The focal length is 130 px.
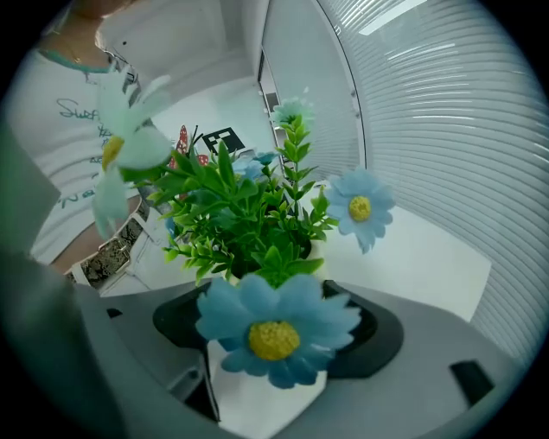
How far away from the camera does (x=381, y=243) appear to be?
0.242 metres

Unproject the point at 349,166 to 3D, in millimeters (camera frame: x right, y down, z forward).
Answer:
(410, -290, 627)

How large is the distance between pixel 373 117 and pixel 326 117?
1.141ft

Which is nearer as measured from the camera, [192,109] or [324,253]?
[324,253]

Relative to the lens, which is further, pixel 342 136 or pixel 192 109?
pixel 192 109

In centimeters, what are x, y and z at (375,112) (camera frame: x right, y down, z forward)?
(39.4, -41.6, 34.5)

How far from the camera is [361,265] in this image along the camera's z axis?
21.6 cm

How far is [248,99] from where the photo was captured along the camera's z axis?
69.81 inches

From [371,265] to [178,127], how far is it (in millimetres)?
3105

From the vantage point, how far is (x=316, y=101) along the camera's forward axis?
0.636 metres

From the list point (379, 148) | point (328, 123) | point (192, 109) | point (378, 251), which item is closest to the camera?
point (378, 251)

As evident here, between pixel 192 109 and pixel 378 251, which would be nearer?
pixel 378 251

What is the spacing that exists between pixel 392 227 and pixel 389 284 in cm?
17.5

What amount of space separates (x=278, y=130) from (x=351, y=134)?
1992 millimetres

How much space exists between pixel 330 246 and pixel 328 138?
73.4 cm

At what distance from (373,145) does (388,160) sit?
3.87 inches

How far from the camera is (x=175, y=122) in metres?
1.740

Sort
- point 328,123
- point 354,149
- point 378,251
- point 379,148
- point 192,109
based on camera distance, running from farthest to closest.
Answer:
point 192,109
point 328,123
point 354,149
point 379,148
point 378,251

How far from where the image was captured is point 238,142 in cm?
17.8

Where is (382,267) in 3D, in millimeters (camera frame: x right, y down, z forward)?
(202, 90, 196)

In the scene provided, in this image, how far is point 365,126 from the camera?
16.58 inches

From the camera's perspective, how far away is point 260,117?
195.2 centimetres

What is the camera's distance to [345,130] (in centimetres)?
54.4
